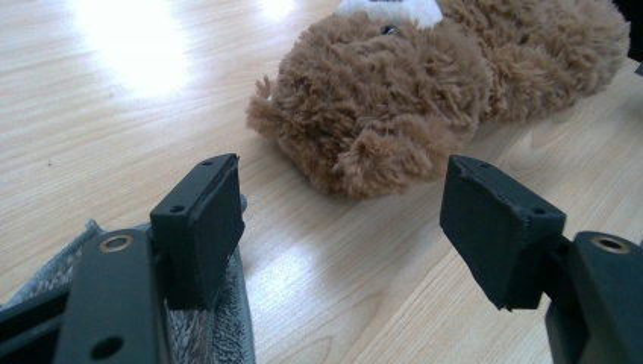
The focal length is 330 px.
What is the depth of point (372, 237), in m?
0.222
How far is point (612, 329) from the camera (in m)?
0.049
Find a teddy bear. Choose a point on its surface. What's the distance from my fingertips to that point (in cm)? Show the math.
Where the fingertips would meet: pixel (349, 204), depth ≈ 11.4 cm
Teddy bear: pixel (393, 120), depth ≈ 16.5 cm
Ahead = object depth - fingertip depth = 16.5 - 11.4 = 5.1 cm
Right of the fingertips ≈ 2.7 cm
Down from the fingertips ≈ -3.8 cm
Straight-line distance = √(ahead² + right² + down²) = √(5.1² + 2.7² + (-3.8)²) = 6.9 cm
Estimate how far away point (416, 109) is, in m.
0.167
